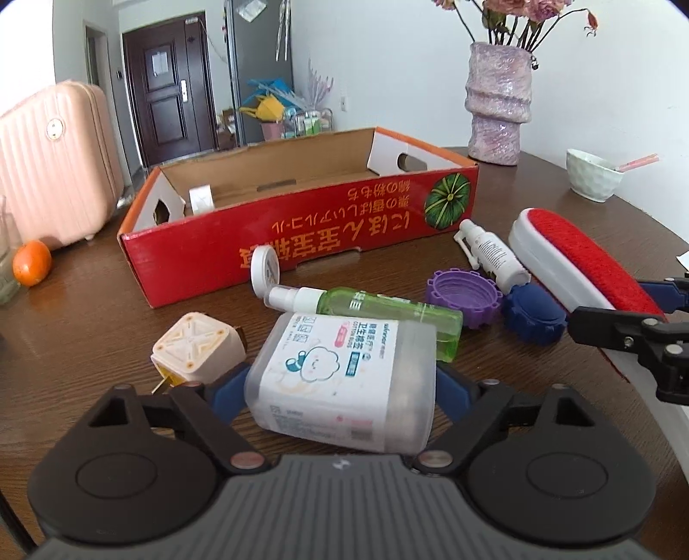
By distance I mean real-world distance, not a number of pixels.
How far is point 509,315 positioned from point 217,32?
4824 mm

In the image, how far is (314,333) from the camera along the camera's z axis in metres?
0.150

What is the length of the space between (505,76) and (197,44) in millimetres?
4514

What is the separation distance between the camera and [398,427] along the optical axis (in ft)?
0.378

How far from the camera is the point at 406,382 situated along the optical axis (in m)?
0.124

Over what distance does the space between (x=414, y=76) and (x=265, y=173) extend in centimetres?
95.1

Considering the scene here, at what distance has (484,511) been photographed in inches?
1.66

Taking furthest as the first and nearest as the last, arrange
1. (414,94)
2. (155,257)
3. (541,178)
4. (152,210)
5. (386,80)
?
(386,80) → (414,94) → (541,178) → (152,210) → (155,257)

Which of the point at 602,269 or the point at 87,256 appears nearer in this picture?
the point at 602,269

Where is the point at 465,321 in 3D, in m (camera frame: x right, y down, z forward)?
(0.080, 0.022, 0.199)

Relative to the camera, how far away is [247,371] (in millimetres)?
136

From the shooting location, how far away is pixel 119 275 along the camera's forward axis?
0.286 m

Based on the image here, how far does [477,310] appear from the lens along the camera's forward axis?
0.633 ft

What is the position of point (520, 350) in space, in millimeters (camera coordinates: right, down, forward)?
(121, 43, 194)

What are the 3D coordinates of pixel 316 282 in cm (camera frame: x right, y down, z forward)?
(-2.1, -0.4, 26.2)

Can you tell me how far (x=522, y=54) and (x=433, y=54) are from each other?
0.624 meters

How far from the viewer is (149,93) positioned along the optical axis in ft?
10.537

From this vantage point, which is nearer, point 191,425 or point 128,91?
point 191,425

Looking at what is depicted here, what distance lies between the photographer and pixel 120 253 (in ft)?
1.059

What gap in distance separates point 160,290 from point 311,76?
2.376m

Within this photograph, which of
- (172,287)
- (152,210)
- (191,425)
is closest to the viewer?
(191,425)

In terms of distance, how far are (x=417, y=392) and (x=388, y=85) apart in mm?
1440

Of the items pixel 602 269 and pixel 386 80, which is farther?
pixel 386 80
